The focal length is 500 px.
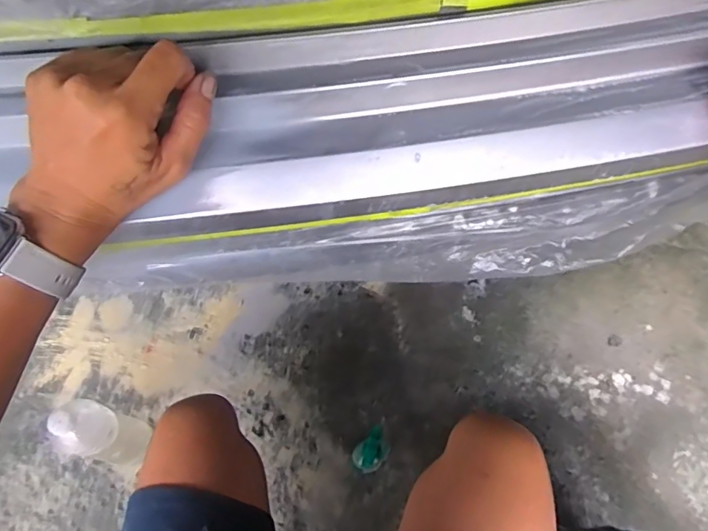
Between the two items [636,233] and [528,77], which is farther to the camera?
[636,233]

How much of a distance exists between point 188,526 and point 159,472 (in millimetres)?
77

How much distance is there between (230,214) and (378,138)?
11.9cm

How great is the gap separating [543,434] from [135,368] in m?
0.751

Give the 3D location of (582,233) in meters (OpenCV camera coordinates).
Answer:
(0.210, -0.030, 0.469)

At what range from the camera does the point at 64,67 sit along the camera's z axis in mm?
283

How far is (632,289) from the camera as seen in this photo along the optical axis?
3.296 feet

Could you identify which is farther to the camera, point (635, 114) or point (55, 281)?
point (635, 114)

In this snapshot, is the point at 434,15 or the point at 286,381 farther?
the point at 286,381

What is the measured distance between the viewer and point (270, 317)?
97.4cm

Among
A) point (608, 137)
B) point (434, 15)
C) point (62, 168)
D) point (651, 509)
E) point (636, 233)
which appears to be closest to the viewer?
point (62, 168)

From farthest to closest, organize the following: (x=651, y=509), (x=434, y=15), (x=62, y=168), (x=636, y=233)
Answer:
(x=651, y=509) → (x=636, y=233) → (x=434, y=15) → (x=62, y=168)

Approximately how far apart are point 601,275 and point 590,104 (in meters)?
0.724

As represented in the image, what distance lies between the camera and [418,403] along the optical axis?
935mm

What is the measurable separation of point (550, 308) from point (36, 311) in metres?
0.890

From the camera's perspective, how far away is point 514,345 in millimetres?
961

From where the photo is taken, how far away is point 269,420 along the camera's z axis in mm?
898

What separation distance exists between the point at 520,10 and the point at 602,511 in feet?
2.728

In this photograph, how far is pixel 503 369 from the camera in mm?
949

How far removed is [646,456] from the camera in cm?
88.6

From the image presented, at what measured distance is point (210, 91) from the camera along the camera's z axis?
32.0cm

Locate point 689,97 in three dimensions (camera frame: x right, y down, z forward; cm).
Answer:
(24.8, -12.4, 37.9)

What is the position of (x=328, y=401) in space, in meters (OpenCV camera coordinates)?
(-0.047, 0.249, 0.921)
